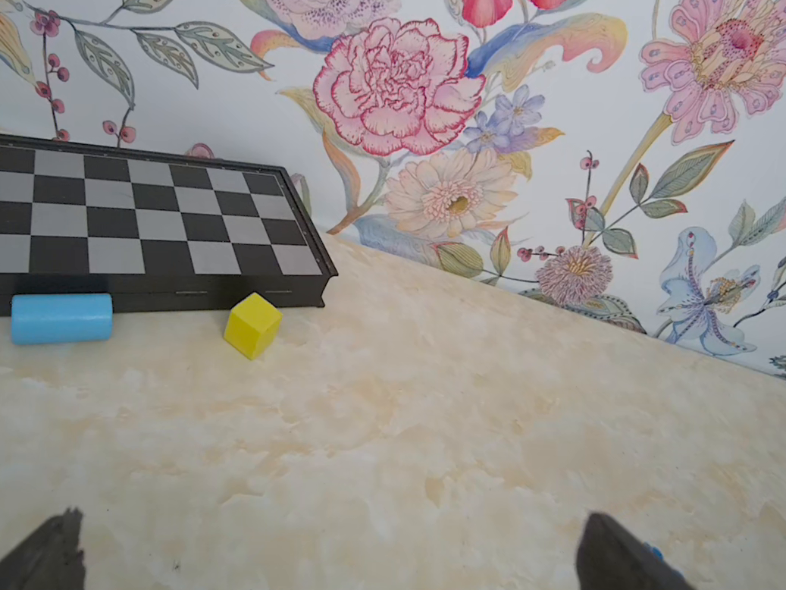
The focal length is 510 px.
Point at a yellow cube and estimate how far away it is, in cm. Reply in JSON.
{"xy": [255, 319], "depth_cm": 37.3}
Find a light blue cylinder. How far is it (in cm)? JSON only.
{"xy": [47, 319], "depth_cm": 31.9}
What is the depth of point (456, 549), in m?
0.325
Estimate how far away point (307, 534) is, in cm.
30.0
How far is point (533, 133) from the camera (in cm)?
51.2
